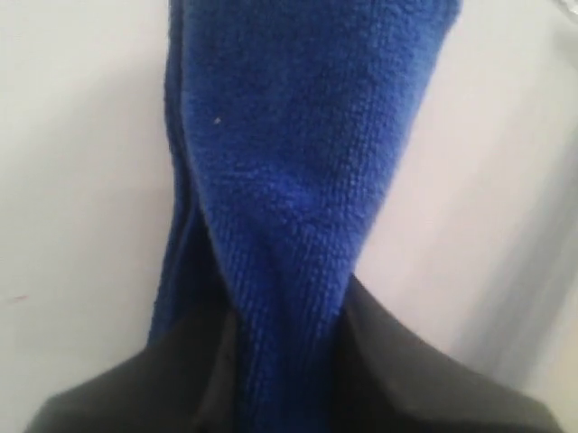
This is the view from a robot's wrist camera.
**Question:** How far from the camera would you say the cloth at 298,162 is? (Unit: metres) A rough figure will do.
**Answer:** Its depth is about 0.10 m.

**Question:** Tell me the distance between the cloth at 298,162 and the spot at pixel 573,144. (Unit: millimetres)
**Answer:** About 143 mm.

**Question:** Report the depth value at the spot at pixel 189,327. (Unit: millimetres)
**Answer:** Estimated at 86 mm.

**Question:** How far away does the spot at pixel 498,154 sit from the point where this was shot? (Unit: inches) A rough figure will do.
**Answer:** Close to 7 in.

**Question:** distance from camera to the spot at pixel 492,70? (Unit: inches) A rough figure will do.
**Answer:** Depth: 7 in.

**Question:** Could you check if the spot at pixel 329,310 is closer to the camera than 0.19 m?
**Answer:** yes

